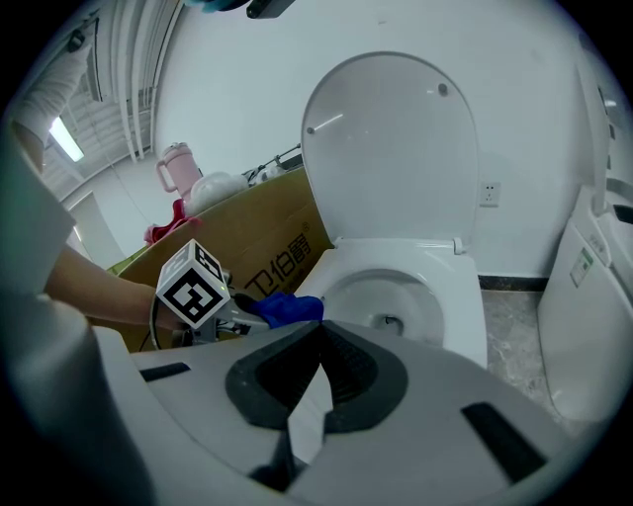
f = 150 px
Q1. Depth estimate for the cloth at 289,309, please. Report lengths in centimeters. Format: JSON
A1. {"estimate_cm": 24.5}

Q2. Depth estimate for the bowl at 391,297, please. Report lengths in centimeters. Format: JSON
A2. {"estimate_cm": 38.1}

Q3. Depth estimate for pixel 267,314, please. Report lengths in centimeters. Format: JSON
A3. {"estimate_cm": 22.9}

